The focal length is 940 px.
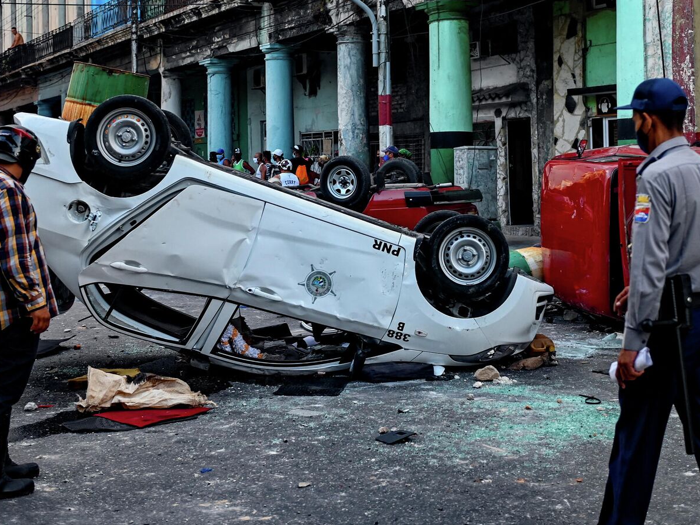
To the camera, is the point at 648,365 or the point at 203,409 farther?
the point at 203,409

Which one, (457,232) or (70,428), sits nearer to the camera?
(70,428)

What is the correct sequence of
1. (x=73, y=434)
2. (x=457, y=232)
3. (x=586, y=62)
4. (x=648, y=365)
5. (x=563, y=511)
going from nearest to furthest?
(x=648, y=365) → (x=563, y=511) → (x=73, y=434) → (x=457, y=232) → (x=586, y=62)

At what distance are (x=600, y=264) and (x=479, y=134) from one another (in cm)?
1337

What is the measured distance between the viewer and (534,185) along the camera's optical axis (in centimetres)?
2006

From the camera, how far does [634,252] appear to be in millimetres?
3335

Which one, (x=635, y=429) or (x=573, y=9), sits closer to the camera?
(x=635, y=429)

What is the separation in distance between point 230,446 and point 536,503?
70.7 inches

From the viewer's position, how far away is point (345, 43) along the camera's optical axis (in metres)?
21.7

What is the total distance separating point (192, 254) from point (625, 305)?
3.40 meters

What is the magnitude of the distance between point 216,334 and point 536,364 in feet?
8.05

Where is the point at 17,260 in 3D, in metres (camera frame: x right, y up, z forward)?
(-1.57, 0.01, 4.46)

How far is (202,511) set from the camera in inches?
166

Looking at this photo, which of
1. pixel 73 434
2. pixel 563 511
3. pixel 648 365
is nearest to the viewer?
pixel 648 365

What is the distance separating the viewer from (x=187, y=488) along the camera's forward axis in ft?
14.9

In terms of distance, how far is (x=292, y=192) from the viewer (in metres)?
6.59

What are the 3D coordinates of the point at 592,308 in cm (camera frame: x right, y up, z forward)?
(225, -42, 867)

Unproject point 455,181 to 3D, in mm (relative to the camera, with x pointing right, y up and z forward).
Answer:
(2072, 1603, 18377)

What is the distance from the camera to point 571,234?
8958 millimetres

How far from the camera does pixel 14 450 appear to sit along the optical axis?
523 centimetres

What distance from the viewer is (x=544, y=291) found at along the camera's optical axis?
276 inches

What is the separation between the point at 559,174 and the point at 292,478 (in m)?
5.65

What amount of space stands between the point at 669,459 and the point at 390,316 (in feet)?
7.59
